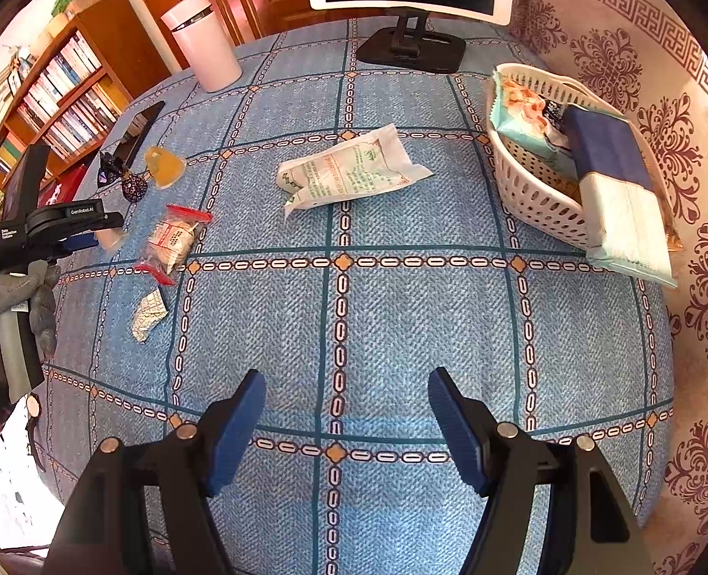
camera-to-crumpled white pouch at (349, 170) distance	7.8in
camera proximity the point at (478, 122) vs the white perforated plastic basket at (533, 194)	the white perforated plastic basket at (533, 194)
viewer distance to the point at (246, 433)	3.3in
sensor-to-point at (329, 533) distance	5.4in
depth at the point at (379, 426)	6.3in
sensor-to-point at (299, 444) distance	6.4in
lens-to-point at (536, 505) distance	4.9in
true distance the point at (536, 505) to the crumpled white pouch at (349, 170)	10.8in
